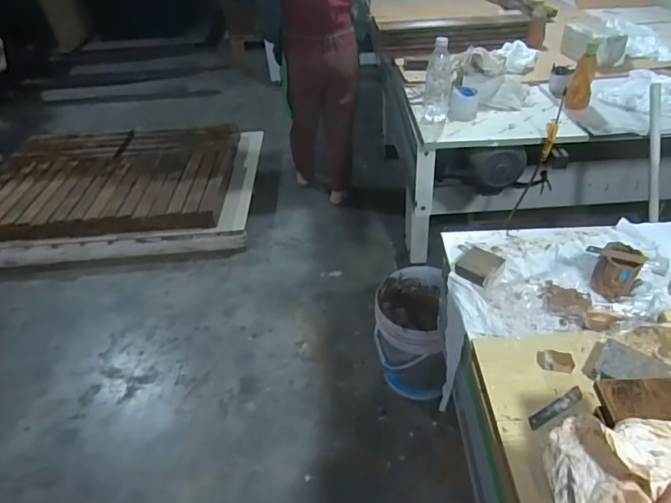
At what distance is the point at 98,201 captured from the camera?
2.27 m

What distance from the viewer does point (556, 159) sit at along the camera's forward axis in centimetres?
127.5

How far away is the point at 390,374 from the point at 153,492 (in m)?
0.80

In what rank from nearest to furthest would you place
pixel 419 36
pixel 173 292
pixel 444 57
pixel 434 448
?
pixel 444 57
pixel 434 448
pixel 419 36
pixel 173 292

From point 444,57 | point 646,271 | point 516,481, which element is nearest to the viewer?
point 516,481

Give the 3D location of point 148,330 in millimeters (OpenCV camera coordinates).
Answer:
(-731, 312, 1948)

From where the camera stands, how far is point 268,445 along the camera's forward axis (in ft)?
4.97

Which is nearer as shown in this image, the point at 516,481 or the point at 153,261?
the point at 516,481

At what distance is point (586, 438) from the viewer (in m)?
0.45

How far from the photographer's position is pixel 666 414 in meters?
0.46

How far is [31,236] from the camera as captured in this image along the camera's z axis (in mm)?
2155

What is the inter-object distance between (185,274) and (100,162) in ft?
2.81

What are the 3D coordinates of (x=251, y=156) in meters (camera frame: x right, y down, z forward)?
(-0.457, -0.521, 2.670)

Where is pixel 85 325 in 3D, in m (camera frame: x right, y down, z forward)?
(-0.987, 0.294, 1.985)

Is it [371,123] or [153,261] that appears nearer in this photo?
[153,261]

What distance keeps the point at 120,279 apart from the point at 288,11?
53.55 inches

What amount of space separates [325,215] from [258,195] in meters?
0.46

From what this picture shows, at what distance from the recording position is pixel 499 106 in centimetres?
134.8

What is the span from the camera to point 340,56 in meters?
2.06

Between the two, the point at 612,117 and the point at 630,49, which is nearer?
the point at 612,117

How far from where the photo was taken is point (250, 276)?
2.14m

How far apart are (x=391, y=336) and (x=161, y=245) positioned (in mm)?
1218

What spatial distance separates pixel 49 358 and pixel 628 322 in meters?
1.92
